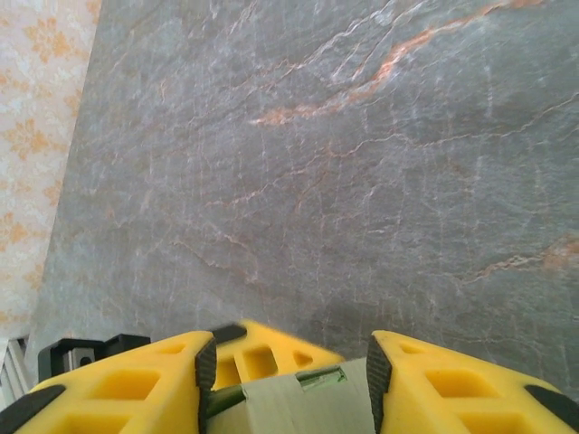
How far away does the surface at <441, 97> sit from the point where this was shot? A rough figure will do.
16 cm

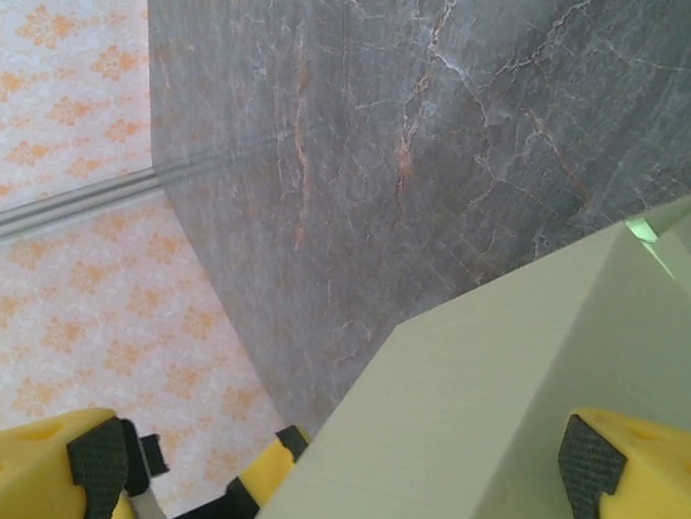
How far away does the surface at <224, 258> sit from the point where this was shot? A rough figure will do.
63 cm

